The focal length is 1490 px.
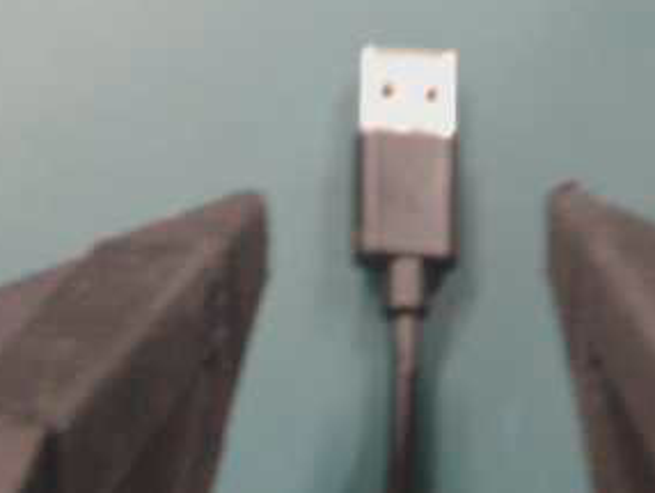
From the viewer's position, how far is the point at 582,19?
194 millimetres

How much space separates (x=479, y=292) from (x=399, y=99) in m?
0.026

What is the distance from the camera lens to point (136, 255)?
12.3 centimetres

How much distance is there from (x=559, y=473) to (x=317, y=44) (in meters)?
0.063

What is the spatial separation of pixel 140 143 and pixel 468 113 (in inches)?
1.64

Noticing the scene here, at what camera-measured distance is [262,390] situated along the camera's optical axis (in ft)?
0.586

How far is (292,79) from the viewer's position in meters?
0.191

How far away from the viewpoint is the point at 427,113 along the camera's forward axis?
0.183 m

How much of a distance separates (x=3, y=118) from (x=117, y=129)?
14 mm

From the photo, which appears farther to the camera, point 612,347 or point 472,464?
point 472,464

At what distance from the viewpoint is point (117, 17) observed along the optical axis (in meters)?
0.193

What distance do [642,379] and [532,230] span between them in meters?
0.082

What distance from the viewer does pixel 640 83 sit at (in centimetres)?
19.1

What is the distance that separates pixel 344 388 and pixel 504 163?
0.035 m

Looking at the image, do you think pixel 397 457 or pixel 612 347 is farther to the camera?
pixel 397 457

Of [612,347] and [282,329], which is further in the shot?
[282,329]

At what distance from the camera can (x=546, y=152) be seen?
188mm

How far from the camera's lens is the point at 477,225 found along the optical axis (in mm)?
185

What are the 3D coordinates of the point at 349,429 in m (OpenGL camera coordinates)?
(0.003, -0.022, -0.177)

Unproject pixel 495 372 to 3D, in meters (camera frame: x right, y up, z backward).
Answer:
(0.020, -0.015, -0.178)

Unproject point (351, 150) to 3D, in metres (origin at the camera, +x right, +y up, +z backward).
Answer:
(0.003, 0.012, -0.188)
